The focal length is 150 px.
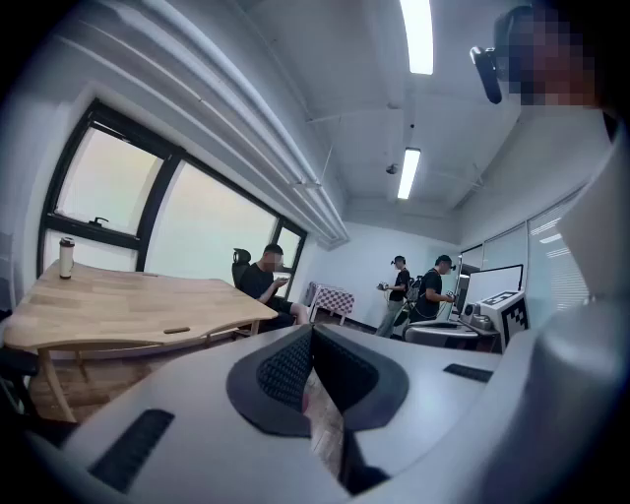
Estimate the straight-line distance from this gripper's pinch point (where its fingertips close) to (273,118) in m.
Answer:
1.19

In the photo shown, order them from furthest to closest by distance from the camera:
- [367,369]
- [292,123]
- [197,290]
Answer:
[292,123] > [197,290] > [367,369]

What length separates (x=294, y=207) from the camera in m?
2.15

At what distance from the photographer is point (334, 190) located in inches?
120.84

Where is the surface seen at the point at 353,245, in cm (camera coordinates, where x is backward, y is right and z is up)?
(-362.8, 108.2, 18.6)

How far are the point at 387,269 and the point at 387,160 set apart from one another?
228.2 cm

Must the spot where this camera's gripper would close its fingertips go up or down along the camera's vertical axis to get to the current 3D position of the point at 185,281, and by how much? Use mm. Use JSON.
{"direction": "down", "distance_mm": 164}

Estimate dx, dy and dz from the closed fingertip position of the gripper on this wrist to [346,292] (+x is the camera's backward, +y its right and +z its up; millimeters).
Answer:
(-2862, 724, -773)

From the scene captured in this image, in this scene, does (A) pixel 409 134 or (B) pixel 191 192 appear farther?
(A) pixel 409 134

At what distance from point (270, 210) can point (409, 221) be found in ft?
10.55

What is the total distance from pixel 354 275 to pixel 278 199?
99.60 inches

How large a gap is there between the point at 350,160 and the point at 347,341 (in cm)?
318.3

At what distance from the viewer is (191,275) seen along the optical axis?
128.8cm

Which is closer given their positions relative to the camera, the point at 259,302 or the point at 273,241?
the point at 259,302

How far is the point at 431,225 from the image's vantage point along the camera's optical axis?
2.97 m

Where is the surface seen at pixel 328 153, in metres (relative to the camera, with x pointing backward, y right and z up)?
(-2.450, 0.329, 1.862)

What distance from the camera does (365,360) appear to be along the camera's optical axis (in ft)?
0.19

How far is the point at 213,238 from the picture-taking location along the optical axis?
1448 millimetres

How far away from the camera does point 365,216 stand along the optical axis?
3670 millimetres

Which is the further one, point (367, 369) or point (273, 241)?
point (273, 241)

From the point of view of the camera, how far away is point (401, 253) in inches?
124.16

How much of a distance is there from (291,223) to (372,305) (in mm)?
2538

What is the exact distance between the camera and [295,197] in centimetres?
201.3

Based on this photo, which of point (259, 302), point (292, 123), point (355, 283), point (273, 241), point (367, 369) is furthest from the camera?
point (355, 283)

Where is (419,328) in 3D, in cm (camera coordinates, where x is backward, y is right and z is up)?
(-16.4, 15.0, -10.3)

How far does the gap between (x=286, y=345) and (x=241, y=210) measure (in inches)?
75.30

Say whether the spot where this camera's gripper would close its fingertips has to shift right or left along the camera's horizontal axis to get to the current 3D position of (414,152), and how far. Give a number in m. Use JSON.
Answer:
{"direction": "right", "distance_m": 1.263}
